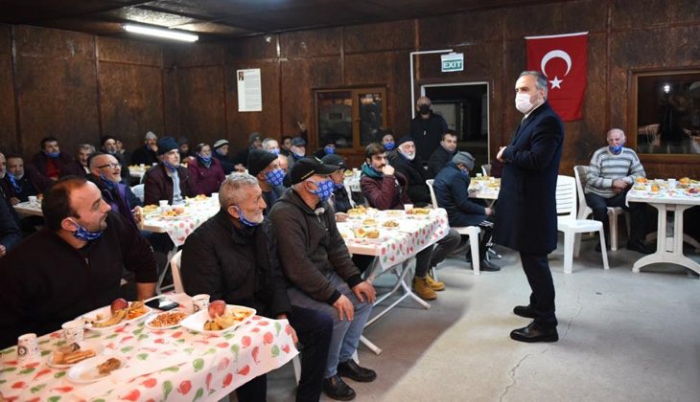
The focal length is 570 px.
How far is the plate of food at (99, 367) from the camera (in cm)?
188.9
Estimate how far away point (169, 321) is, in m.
2.295
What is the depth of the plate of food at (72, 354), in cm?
199.7
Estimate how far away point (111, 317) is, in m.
2.365
